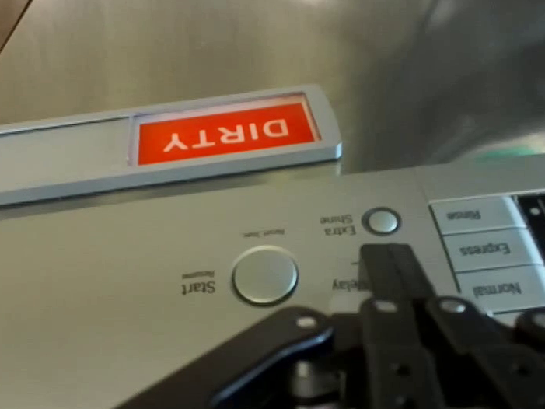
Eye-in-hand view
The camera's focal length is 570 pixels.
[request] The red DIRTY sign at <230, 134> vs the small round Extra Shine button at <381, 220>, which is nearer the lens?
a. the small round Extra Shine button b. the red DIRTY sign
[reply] a. the small round Extra Shine button
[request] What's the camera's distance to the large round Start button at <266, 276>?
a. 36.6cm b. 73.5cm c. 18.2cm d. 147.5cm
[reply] c. 18.2cm
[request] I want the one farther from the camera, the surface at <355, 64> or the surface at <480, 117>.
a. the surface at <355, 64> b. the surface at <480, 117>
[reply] a. the surface at <355, 64>
